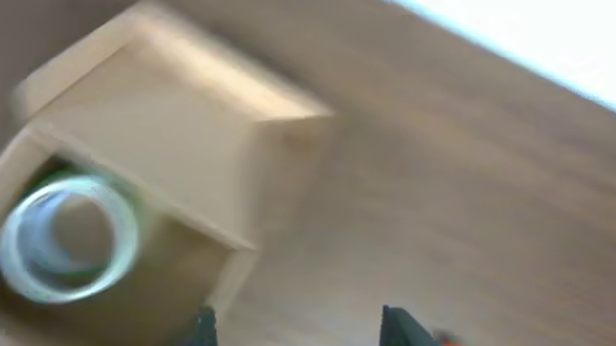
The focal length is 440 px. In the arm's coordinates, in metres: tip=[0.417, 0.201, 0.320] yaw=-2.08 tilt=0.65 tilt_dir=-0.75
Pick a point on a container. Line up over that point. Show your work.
Container: pixel (166, 116)
Spot straight below the gripper: (241, 271)
Error right in the image ~ -0.067 m
Error up in the image ~ 0.123 m
Image right, in the arm's axes = (cos(yaw), sin(yaw)) = (cos(-2.08), sin(-2.08)) = (-0.487, -0.873)
Image up, in the arm's axes = (-sin(yaw), cos(yaw)) = (0.873, -0.487)
Move = error right * image right + error up * image up = -0.067 * (-0.487, -0.873) + 0.123 * (0.873, -0.487) = (0.140, -0.001) m
New position = tip + move = (0.417, 0.201) + (0.140, -0.001) = (0.557, 0.200) m
Distance to move = sqrt(0.140**2 + (-0.001)**2) = 0.140 m
Lined up before moving (within 0.02 m)? 0.140 >= 0.02, so no
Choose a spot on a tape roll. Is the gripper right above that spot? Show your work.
Tape roll: pixel (64, 239)
Spot straight below the gripper: (241, 271)
Error right in the image ~ -0.158 m
Error up in the image ~ 0.026 m
Image right, in the arm's axes = (cos(yaw), sin(yaw)) = (cos(-2.08), sin(-2.08)) = (-0.487, -0.873)
Image up, in the arm's axes = (-sin(yaw), cos(yaw)) = (0.873, -0.487)
Move = error right * image right + error up * image up = -0.158 * (-0.487, -0.873) + 0.026 * (0.873, -0.487) = (0.100, 0.125) m
New position = tip + move = (0.417, 0.201) + (0.100, 0.125) = (0.517, 0.326) m
Distance to move = sqrt(0.100**2 + 0.125**2) = 0.160 m
Lined up (within 0.02 m)? 0.160 >= 0.02, so no
